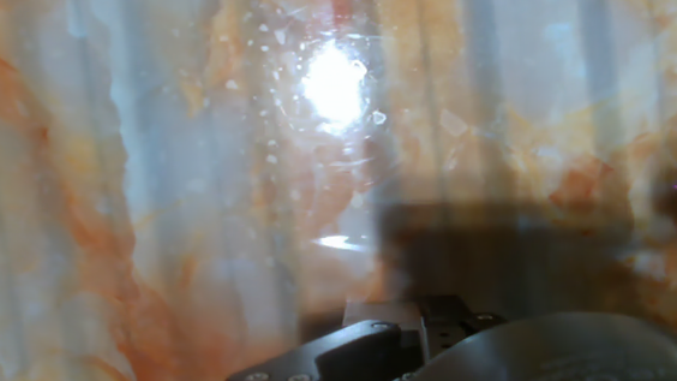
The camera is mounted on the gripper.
- What's the distance to the spot at pixel <603, 147> from the camera position? Tell me briefly.
- Maybe 21.5 cm.
- What is the depth value of the spot at pixel <463, 268>? Answer in a sentence.
- The camera is 22.0 cm from the spot at pixel <463, 268>.
- How far is the spot at pixel <489, 179> to the spot at pixel <463, 268>? Tell me briefly.
- Roughly 3.8 cm in a straight line.
